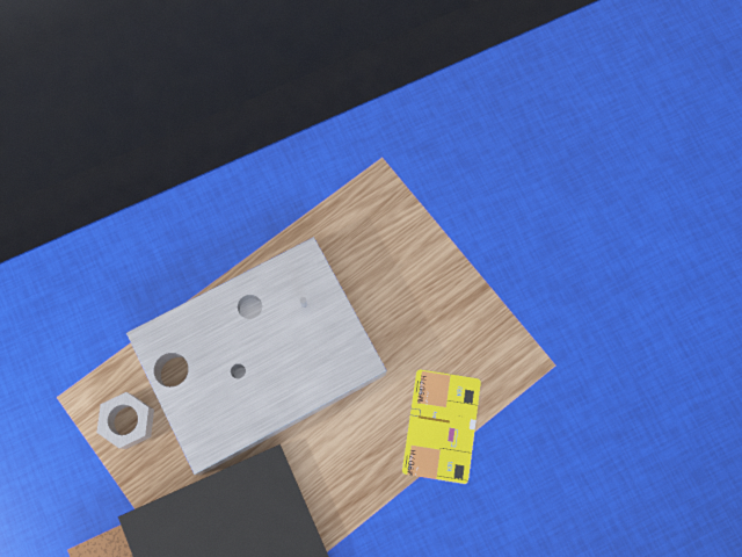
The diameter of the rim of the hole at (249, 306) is 20 millimeters.
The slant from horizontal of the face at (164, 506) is 11 degrees.
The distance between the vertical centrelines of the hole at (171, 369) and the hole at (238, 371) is 54 millimeters.
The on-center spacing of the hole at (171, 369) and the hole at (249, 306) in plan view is 80 millimeters.
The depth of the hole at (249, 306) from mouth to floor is 15 millimeters.
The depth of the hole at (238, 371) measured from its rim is 23 millimeters.
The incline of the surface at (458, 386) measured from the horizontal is 0 degrees.
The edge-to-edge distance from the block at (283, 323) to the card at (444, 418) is 25 millimeters.
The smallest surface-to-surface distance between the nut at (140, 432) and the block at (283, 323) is 10 millimeters.
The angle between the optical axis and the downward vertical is 13 degrees.
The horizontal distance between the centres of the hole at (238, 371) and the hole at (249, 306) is 53 millimeters.
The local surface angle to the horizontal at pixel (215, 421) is 0 degrees.
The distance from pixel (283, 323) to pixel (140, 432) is 142 millimeters.
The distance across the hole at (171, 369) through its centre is 28 millimeters.
